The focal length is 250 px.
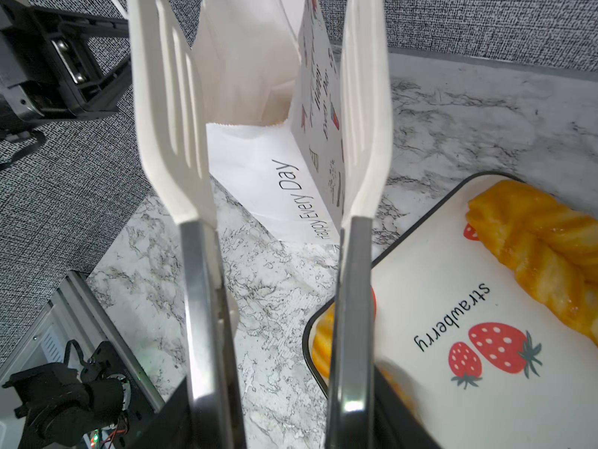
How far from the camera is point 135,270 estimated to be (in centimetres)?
50.0

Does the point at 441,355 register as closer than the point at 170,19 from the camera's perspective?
No

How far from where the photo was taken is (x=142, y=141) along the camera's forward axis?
0.07m

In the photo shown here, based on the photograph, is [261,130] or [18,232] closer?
[261,130]

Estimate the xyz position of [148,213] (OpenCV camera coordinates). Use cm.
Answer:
(-33.7, -2.3, 54.4)

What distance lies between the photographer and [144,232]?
1.731 feet

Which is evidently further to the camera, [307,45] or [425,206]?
[425,206]

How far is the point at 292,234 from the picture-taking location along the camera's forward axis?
14.57 inches

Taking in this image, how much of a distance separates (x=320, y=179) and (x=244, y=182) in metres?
0.07

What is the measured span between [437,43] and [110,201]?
76.1 cm

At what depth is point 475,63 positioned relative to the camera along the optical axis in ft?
1.42

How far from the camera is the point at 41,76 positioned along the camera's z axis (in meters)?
0.16

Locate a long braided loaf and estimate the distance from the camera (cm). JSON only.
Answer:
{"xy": [560, 264], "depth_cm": 27.9}

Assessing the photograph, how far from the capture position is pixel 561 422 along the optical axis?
0.870 feet

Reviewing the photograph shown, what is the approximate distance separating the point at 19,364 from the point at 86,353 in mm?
197

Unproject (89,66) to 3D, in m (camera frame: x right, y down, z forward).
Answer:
(-0.165, -0.116, 0.185)

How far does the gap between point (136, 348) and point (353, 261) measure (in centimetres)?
51.7

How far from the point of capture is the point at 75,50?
0.18 meters
